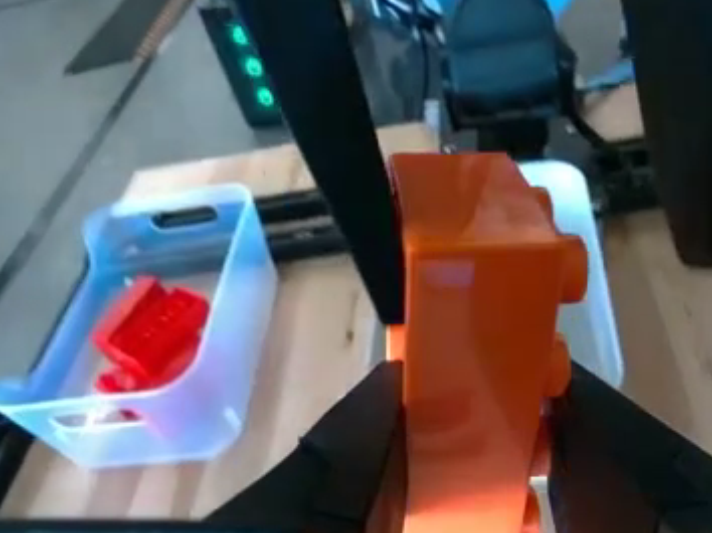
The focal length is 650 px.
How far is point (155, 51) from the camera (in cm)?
335.0
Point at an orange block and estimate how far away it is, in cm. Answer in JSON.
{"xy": [473, 296], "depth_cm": 8.5}
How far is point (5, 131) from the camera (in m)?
3.012
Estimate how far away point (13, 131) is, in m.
2.996
